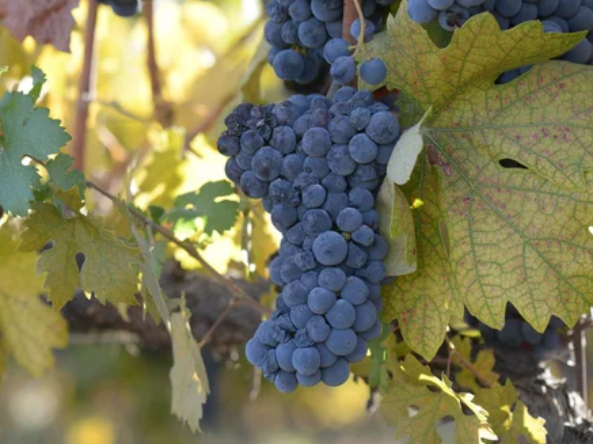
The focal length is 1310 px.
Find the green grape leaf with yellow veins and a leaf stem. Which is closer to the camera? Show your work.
Green grape leaf with yellow veins: at (491, 198), depth ~ 70.5 cm
Leaf stem: at (186, 249), depth ~ 83.8 cm
Comparison: 70.5 < 83.8
Closer: green grape leaf with yellow veins
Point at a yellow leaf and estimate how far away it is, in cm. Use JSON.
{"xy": [187, 372], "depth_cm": 77.8}
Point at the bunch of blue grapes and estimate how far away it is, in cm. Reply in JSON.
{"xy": [315, 226], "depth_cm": 69.5}
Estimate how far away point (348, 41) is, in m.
0.74
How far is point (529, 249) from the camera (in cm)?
69.0
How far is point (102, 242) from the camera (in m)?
0.77
